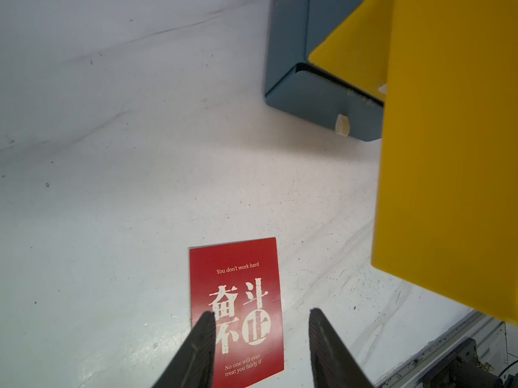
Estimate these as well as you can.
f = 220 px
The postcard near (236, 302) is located 6 in from the end effector's fingertips.
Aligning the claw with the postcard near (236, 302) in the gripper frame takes 1 in left and 4 in down.
